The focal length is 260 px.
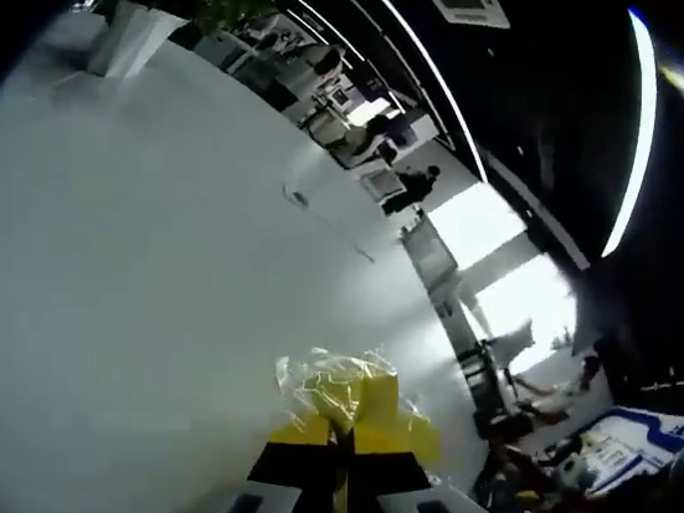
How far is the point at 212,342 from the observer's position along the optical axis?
0.170m

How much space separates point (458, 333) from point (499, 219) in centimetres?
316.2

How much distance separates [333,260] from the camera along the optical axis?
422 millimetres

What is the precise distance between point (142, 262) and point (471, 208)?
16.787 feet

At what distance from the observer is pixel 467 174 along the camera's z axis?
4.751 meters

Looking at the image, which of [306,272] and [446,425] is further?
[446,425]

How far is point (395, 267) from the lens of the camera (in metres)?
0.742

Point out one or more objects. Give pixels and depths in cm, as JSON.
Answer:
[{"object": "bagged yellow silicone block", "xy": [360, 396], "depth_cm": 10.5}]

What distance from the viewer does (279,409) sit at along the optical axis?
0.591 feet

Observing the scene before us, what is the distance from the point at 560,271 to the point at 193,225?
461.3 centimetres

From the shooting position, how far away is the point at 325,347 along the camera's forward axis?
0.915 feet

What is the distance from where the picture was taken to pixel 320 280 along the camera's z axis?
0.354 metres

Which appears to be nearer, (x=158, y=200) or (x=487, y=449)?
(x=158, y=200)

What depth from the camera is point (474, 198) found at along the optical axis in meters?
4.500

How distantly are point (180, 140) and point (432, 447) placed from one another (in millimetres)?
501

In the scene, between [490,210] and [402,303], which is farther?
[490,210]

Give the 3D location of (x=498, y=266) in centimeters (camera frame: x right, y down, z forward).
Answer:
(260.2, 8.4, 383.7)

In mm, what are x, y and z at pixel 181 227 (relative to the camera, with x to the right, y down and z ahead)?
(-142, -30, 203)
